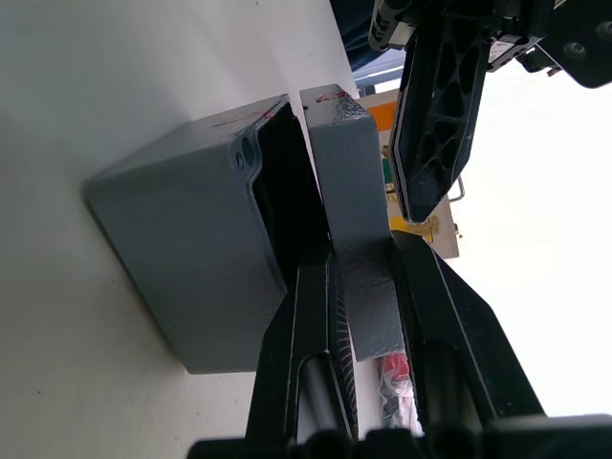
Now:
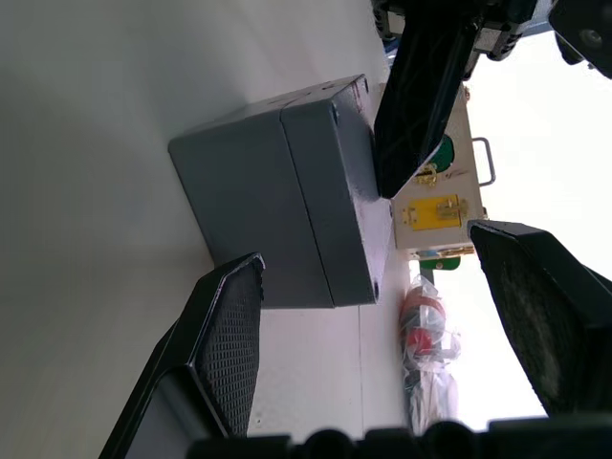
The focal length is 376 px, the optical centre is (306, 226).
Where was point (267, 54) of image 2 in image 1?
[216, 58]
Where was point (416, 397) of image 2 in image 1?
[395, 418]
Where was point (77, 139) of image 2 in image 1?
out of view
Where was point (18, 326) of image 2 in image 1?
out of view
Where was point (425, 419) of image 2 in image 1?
hidden
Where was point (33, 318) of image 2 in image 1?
out of view
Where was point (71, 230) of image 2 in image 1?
out of view
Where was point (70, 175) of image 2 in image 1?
out of view
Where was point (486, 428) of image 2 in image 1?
on the gripper
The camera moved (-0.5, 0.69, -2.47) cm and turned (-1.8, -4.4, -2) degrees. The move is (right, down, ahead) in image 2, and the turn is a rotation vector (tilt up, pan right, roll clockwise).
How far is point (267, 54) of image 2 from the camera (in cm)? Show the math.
Match in image 1: (216, 58)
Lens distortion: small
With the camera's turn undone = (216, 58) rotated by (1.8, 4.4, 2) degrees = (251, 44)
Parallax in x = 251 - 267 = -16 px
Pixels from centre = 251 - 306 = -55 px
Depth = (focal length · move right - pixels from centre · move ahead) / parallax = (376 · (-0.5) - (-55) · (-2.47)) / (-16) = (-188 - 135.85) / (-16) = -323.85 / (-16) = 20.2 cm
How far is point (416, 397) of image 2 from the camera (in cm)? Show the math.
Match in image 1: (395, 418)
Lens distortion: small
With the camera's turn undone = (395, 418) rotated by (1.8, 4.4, 2) degrees = (418, 411)
Parallax in y = 411 - 397 = 14 px
Pixels from centre = 411 - 226 = 185 px
Depth = (focal length · move down - pixels from centre · move ahead) / parallax = (376 · 0.69 - 185 · (-2.47)) / 14 = (259.44 - (-456.95)) / 14 = 716.39 / 14 = 51.2 cm
